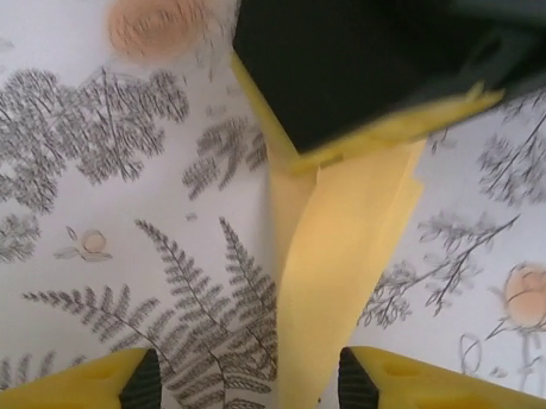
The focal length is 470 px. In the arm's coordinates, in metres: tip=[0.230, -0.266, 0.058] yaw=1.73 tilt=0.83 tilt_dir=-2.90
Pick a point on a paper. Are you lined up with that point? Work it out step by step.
Paper: at (340, 244)
Going straight down, the gripper lands at: (262, 371)
Error right in the picture ≈ 0.025 m
Error up in the picture ≈ 0.035 m
Picture right, in the arm's axes = (cos(yaw), sin(yaw)) = (cos(1.73), sin(1.73)) = (-0.159, 0.987)
Picture up, in the arm's axes = (-sin(yaw), cos(yaw)) = (-0.987, -0.159)
Move = error right × picture right + error up × picture up = 0.025 × (-0.159, 0.987) + 0.035 × (-0.987, -0.159) = (-0.039, 0.019) m
Goal = tip + move = (0.230, -0.266) + (-0.039, 0.019) = (0.191, -0.247) m
Length of the move = √((-0.039)² + 0.019²) = 0.043 m
Lined up (within 0.02 m)? 0.043 ≥ 0.02, so no
